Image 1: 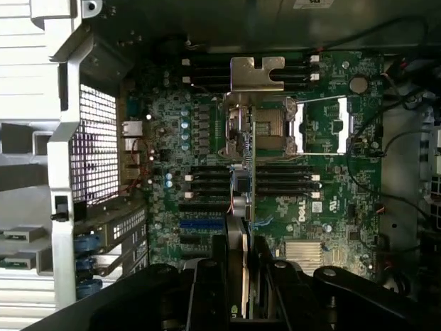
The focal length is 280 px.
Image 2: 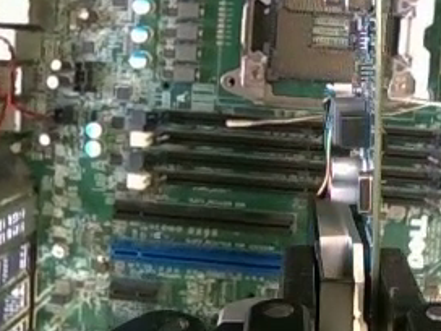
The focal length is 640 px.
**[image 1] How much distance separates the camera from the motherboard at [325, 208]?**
about 33.8 centimeters

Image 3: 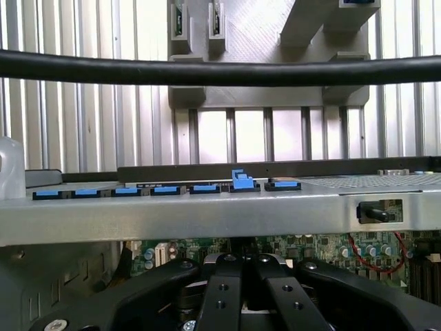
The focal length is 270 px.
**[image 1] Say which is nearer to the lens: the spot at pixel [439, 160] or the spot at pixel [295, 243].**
the spot at pixel [439, 160]

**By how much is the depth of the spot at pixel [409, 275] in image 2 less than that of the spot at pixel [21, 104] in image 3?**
15.4 centimeters

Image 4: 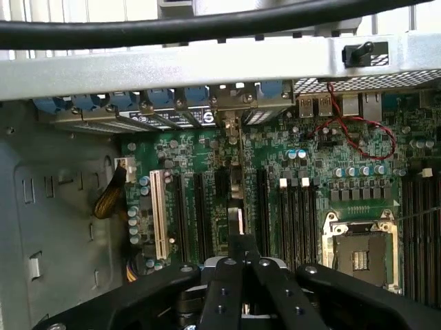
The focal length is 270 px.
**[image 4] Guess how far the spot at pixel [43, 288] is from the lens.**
about 15.7 centimeters

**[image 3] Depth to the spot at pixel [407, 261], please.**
about 26.5 centimeters

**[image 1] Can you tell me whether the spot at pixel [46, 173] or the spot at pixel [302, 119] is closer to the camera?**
the spot at pixel [302, 119]

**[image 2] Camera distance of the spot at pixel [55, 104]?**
about 33.0 centimeters

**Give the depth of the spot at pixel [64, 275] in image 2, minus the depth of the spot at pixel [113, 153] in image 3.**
6.1 centimeters

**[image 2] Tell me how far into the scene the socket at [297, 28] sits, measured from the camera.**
about 30.1 centimeters

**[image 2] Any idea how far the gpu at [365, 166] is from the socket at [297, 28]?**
about 16.5 centimeters

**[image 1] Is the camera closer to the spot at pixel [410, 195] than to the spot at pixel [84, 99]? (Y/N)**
N

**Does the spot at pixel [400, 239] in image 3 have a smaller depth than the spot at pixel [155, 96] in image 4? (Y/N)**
N

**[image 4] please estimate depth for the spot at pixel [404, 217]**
about 26.9 centimeters

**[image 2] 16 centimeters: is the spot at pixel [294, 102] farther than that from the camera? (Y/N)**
Y

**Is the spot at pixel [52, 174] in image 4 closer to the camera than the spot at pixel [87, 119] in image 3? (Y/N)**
Y

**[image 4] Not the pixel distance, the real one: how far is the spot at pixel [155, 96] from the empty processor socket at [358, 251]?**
about 24.7 centimeters

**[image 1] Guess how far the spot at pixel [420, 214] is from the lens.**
about 34.1 centimeters

